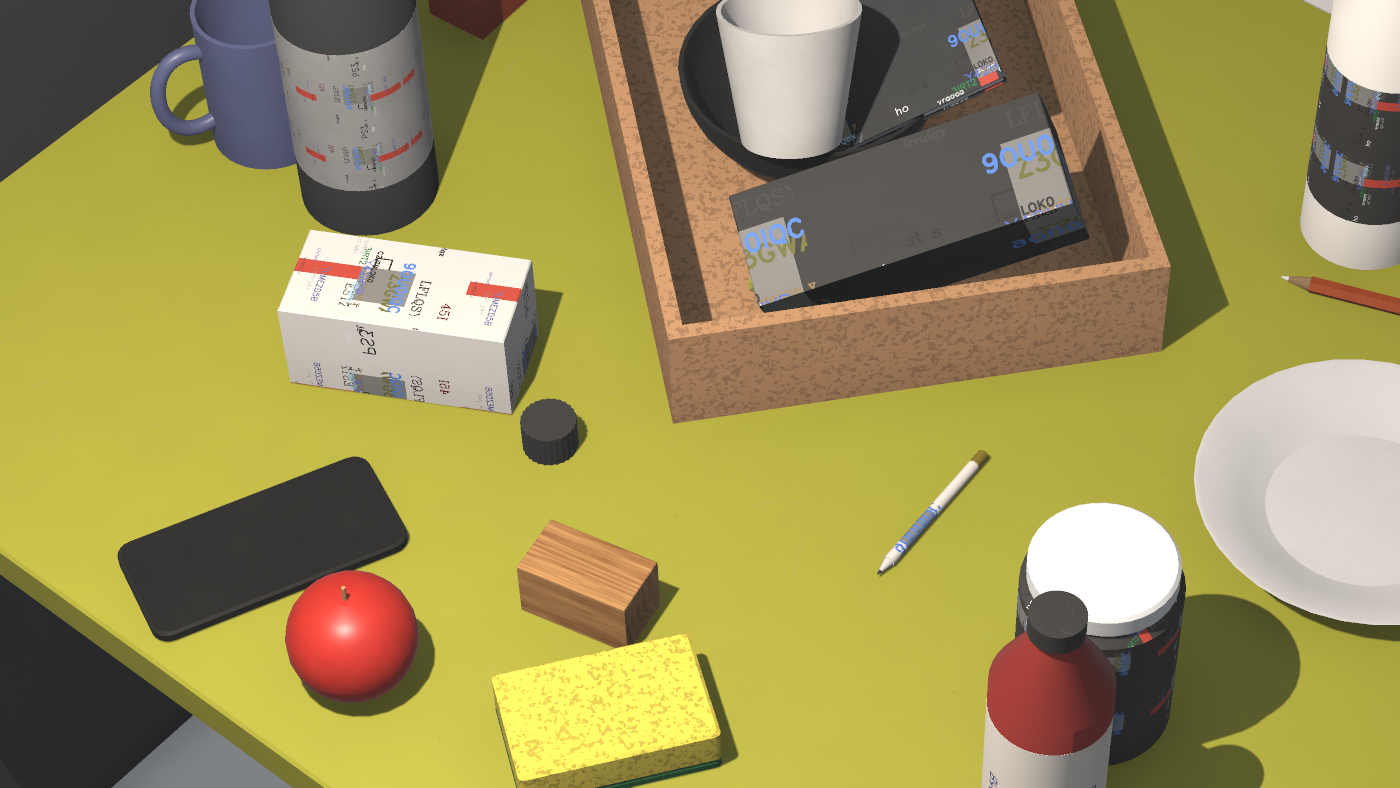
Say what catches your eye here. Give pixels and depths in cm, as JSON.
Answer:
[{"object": "box", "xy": [912, 211], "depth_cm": 195.4}, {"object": "cup", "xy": [789, 71], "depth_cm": 199.1}]

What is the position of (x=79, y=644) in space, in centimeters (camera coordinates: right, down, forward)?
(-47.8, 19.3, 255.9)

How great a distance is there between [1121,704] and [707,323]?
0.347 m

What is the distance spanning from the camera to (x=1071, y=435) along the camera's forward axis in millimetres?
1973

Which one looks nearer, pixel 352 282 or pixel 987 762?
pixel 987 762

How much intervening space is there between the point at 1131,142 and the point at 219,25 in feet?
1.933

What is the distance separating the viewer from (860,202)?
196.4cm

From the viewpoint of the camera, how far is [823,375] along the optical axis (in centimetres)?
197.8

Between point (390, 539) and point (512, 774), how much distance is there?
17.8 centimetres

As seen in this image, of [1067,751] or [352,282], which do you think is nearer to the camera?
[1067,751]

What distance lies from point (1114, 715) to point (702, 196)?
0.498 m

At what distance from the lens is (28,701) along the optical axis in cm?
254.2

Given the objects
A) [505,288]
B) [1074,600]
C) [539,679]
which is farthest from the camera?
[505,288]

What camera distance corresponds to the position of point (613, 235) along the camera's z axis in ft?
6.864

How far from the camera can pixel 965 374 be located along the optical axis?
6.560 ft

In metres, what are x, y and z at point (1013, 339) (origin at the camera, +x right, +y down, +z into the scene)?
(0.187, -0.032, 1.983)

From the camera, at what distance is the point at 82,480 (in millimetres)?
1972

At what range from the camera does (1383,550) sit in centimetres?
190.3
